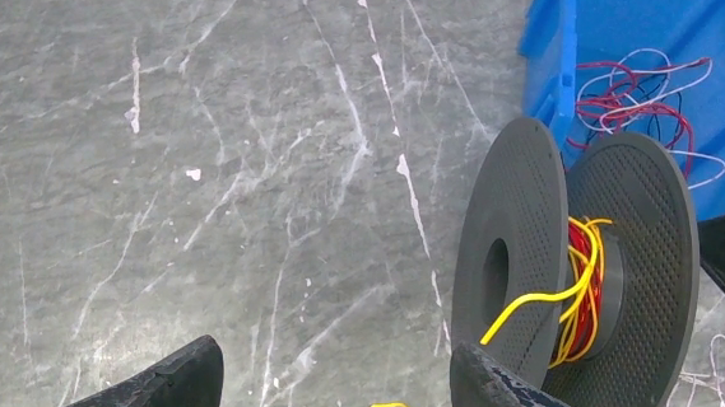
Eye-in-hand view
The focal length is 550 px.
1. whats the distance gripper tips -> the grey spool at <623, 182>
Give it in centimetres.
24.7
